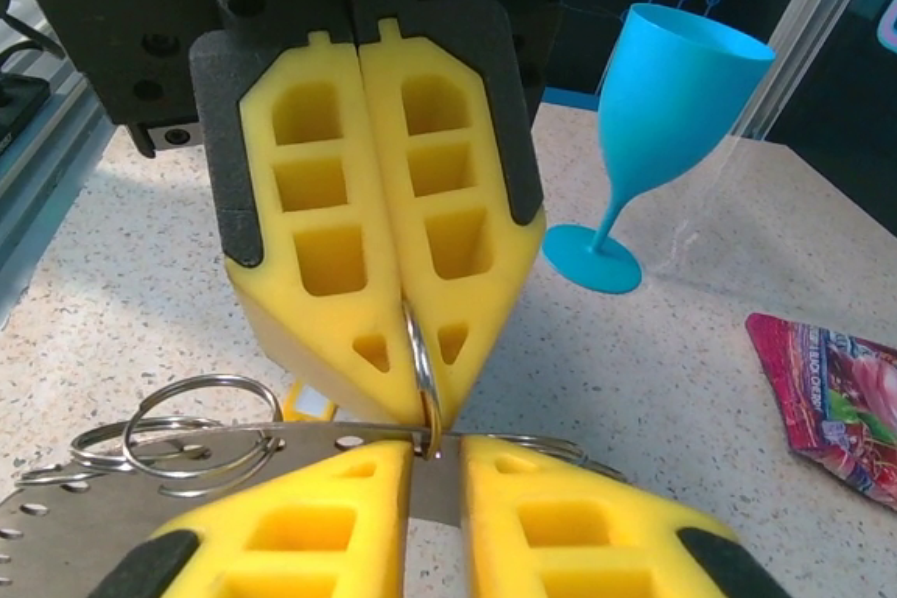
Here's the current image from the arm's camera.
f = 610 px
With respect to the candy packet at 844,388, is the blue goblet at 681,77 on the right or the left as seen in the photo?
left

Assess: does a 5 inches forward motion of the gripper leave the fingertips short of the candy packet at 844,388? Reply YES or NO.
YES

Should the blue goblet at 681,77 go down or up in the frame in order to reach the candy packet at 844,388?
down

